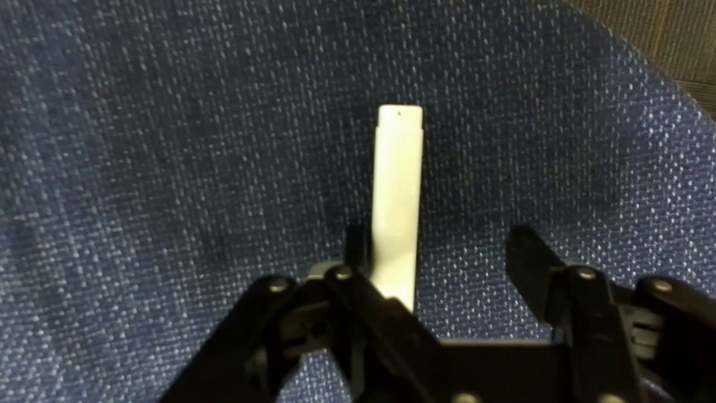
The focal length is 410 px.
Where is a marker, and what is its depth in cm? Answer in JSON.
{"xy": [397, 196], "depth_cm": 14.5}
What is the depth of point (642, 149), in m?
0.158
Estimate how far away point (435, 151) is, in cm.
15.1
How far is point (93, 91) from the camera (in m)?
0.139
